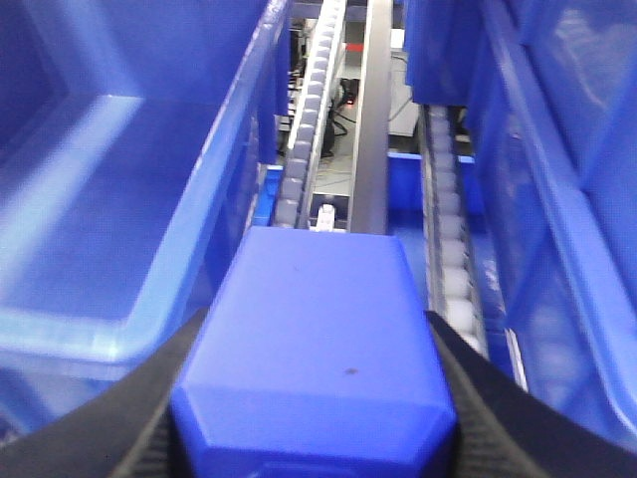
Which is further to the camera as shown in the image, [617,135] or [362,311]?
[617,135]

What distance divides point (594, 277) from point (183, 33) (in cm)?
51.4

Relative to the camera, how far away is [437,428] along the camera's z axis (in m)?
0.072

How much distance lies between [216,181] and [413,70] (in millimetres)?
412

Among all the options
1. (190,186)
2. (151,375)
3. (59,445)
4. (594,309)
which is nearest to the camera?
(59,445)

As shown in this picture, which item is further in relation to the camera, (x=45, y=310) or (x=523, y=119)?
(x=45, y=310)

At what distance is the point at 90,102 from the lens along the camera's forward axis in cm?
64.2

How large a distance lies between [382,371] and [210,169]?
0.241m

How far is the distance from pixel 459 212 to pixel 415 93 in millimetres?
198

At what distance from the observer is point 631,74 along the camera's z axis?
0.247 metres

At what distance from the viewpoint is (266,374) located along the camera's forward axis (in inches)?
3.07

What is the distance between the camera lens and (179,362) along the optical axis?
0.086 metres

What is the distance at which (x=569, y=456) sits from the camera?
61 mm

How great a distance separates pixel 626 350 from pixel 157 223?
16.04 inches

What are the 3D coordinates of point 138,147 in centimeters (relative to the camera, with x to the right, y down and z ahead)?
(-21.1, -8.8, 57.9)

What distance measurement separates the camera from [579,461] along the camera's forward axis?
0.060 metres

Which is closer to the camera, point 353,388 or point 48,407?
point 353,388

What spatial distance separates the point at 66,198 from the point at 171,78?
0.209 meters

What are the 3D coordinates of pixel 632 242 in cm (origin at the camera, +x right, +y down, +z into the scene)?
(15.5, 1.0, 24.5)

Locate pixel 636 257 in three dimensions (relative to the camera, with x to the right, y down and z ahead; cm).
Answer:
(15.5, 1.7, 24.1)

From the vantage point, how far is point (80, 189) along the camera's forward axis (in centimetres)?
52.5

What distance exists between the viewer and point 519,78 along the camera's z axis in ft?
1.290

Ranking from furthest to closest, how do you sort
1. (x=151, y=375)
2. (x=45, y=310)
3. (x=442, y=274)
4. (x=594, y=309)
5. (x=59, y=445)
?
1. (x=442, y=274)
2. (x=45, y=310)
3. (x=594, y=309)
4. (x=151, y=375)
5. (x=59, y=445)
